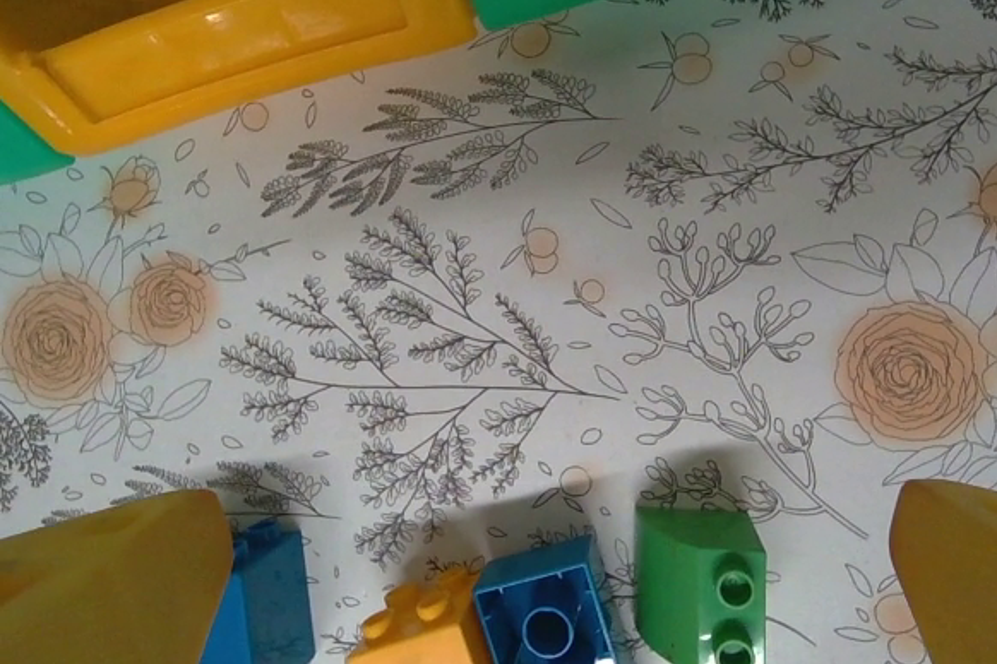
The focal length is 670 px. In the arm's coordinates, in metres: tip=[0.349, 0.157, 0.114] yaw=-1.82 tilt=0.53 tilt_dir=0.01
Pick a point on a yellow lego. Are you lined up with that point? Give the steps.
Yellow lego: at (429, 635)
Going straight down, the gripper lands at: (611, 416)
Offset right in the image ≈ -0.044 m
Offset up in the image ≈ -0.049 m
Image right, in the arm's axes = (cos(yaw), sin(yaw)) = (cos(-1.82), sin(-1.82)) = (-0.247, -0.969)
Image up, in the arm's axes = (-sin(yaw), cos(yaw)) = (0.969, -0.247)
Move = offset right · image right + offset up · image up = -0.044 · (-0.247, -0.969) + (-0.049) · (0.969, -0.247) = (-0.037, 0.055) m
New position = tip + move = (0.349, 0.157) + (-0.037, 0.055) = (0.312, 0.212) m
Distance to move = √((-0.037)² + 0.055²) = 0.066 m
Lined up (within 0.02 m)? 0.066 ≥ 0.02, so no
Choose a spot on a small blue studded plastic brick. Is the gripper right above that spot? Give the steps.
Small blue studded plastic brick: at (550, 622)
Going straight down, the gripper lands at: (611, 416)
Offset right in the image ≈ -0.017 m
Offset up in the image ≈ -0.052 m
Image right, in the arm's axes = (cos(yaw), sin(yaw)) = (cos(-1.82), sin(-1.82)) = (-0.247, -0.969)
Image up, in the arm's axes = (-sin(yaw), cos(yaw)) = (0.969, -0.247)
Move = offset right · image right + offset up · image up = -0.017 · (-0.247, -0.969) + (-0.052) · (0.969, -0.247) = (-0.046, 0.029) m
New position = tip + move = (0.349, 0.157) + (-0.046, 0.029) = (0.303, 0.186) m
Distance to move = √((-0.046)² + 0.029²) = 0.054 m
Lined up (within 0.02 m)? 0.054 ≥ 0.02, so no
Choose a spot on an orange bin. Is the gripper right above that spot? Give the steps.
Orange bin: at (134, 36)
Going straight down, the gripper lands at: (611, 416)
Offset right in the image ≈ -0.112 m
Offset up in the image ≈ 0.099 m
Image right, in the arm's axes = (cos(yaw), sin(yaw)) = (cos(-1.82), sin(-1.82)) = (-0.247, -0.969)
Image up, in the arm's axes = (-sin(yaw), cos(yaw)) = (0.969, -0.247)
Move = offset right · image right + offset up · image up = -0.112 · (-0.247, -0.969) + 0.099 · (0.969, -0.247) = (0.124, 0.084) m
New position = tip + move = (0.349, 0.157) + (0.124, 0.084) = (0.473, 0.241) m
Distance to move = √(0.124² + 0.084²) = 0.150 m
Lined up (within 0.02 m)? 0.150 ≥ 0.02, so no
